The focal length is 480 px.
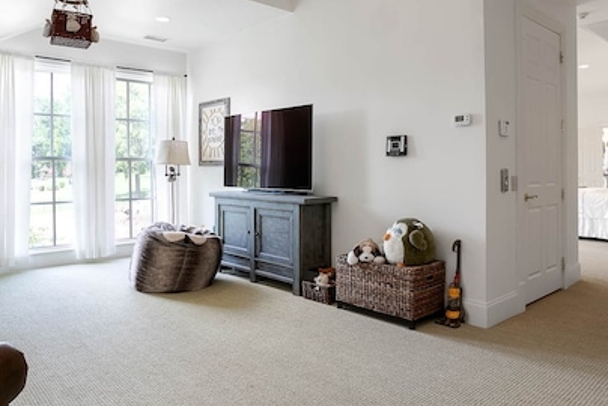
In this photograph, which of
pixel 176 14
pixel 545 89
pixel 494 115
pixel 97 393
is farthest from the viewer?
pixel 176 14

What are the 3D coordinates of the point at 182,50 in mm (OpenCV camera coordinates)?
(-1673, -2112, 6390)

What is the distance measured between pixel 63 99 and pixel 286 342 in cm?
431

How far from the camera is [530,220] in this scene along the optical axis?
397cm

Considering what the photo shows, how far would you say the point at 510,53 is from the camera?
3.61m

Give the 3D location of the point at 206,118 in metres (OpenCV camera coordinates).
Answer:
(-1.28, -1.13, 6.17)

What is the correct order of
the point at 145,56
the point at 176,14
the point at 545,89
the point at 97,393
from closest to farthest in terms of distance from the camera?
the point at 97,393 < the point at 545,89 < the point at 176,14 < the point at 145,56

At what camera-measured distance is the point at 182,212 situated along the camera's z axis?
6580mm

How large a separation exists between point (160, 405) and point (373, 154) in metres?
2.60

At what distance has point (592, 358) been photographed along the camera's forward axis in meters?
2.95

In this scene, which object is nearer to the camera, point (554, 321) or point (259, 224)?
point (554, 321)

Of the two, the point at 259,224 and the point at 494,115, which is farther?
the point at 259,224

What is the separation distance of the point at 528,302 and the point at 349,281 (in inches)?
58.9

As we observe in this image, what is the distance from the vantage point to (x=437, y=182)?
12.1 ft

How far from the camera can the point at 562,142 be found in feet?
14.4

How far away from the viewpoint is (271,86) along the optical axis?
512 cm

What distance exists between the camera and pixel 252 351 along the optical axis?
3022 mm

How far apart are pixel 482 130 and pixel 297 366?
202 cm

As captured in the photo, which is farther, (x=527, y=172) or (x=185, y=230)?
(x=185, y=230)

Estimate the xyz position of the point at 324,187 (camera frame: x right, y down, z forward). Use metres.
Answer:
(0.19, -0.16, 4.64)

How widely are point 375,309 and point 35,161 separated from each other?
4313mm

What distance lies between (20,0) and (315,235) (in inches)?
122

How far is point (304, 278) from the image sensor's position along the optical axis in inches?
172
